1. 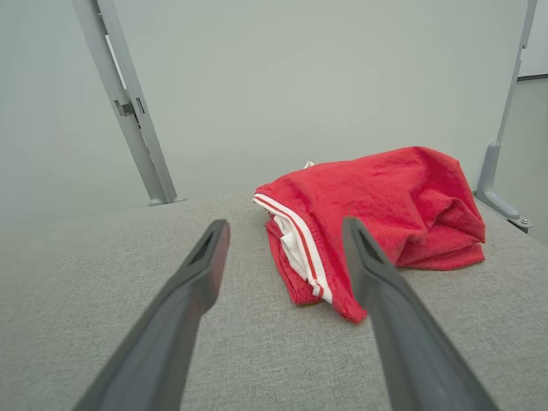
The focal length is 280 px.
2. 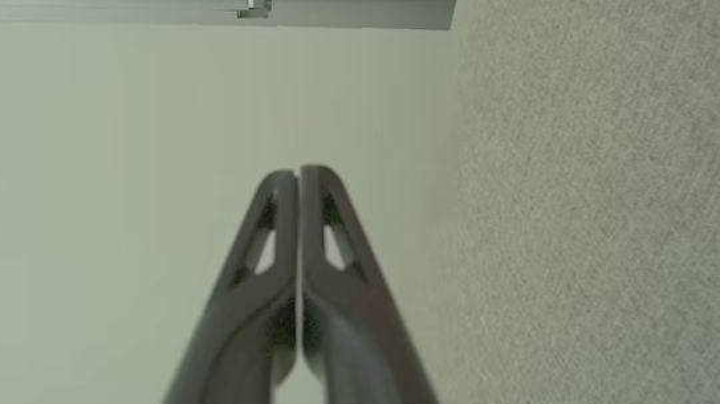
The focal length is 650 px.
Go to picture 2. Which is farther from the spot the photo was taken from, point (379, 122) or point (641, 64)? point (379, 122)
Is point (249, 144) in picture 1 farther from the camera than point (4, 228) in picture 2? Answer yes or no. no
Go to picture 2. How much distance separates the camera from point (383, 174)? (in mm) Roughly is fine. 902 millimetres
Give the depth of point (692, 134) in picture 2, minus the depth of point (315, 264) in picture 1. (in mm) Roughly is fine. -46 millimetres
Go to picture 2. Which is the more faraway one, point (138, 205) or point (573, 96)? point (138, 205)
